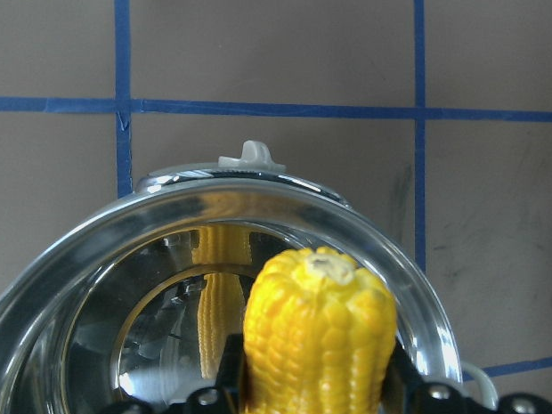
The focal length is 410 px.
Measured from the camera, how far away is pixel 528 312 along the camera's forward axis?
0.390 m

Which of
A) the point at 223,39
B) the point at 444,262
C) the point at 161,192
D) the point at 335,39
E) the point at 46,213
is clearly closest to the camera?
the point at 161,192

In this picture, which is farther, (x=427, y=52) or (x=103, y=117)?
(x=427, y=52)

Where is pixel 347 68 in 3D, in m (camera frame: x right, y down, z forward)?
(0.059, -0.114, 0.338)

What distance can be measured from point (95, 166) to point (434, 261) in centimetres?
28.8

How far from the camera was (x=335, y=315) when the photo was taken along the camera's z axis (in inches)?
5.22

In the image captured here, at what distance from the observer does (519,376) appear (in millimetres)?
390

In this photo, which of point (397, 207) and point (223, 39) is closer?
point (223, 39)

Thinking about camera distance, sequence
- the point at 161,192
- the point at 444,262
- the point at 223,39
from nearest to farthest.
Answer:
the point at 161,192
the point at 223,39
the point at 444,262

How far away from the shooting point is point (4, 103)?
0.280 metres

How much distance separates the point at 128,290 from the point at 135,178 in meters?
0.090

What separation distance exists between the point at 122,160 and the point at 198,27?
115mm

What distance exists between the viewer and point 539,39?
1.252ft

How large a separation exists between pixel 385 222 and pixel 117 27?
25.7 cm

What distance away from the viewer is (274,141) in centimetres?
32.5

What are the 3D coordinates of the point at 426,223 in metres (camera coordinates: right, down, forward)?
(0.132, 0.014, 0.360)

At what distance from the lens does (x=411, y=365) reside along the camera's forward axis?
5.06 inches

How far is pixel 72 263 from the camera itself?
17.4 centimetres

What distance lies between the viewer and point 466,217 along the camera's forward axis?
1.212 ft

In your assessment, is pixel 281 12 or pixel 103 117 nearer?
pixel 103 117

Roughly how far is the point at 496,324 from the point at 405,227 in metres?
0.133

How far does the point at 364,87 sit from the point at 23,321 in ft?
0.942

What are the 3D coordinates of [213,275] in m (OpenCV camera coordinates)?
(-0.041, 0.045, 0.269)
